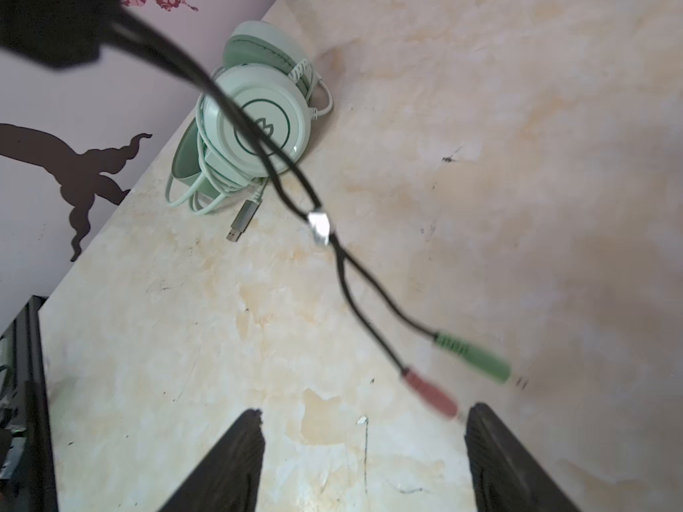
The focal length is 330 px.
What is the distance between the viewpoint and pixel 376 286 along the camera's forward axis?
0.763ft

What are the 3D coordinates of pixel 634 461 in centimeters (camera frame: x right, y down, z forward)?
(12.0, 7.8, 13.5)

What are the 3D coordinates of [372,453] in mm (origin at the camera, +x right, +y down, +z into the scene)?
(18, 104, 196)

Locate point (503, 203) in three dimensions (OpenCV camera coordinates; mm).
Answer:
(106, -32, 209)

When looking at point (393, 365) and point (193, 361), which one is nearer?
point (393, 365)

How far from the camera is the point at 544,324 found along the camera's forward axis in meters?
0.17

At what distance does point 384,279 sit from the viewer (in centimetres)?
23.7

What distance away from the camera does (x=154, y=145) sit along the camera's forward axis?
0.66m

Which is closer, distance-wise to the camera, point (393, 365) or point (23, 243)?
point (393, 365)

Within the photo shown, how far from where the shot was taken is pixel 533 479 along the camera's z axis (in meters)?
0.07

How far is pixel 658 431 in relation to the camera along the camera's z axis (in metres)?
0.13

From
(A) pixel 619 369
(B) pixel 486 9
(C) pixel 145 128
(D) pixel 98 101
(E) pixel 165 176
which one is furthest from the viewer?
(C) pixel 145 128

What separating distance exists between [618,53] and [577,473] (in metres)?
0.24

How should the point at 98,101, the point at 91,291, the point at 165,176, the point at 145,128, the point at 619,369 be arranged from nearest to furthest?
the point at 619,369
the point at 91,291
the point at 165,176
the point at 98,101
the point at 145,128

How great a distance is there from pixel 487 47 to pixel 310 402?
0.994ft

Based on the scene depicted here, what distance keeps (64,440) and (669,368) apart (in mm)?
500

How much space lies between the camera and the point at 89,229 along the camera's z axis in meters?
0.64

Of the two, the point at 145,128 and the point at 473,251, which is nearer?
the point at 473,251

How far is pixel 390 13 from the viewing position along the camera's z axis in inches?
15.03

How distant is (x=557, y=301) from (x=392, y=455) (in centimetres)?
11.8

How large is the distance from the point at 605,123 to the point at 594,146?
0.02 m

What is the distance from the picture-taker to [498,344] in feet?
0.59

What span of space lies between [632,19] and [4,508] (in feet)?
2.15
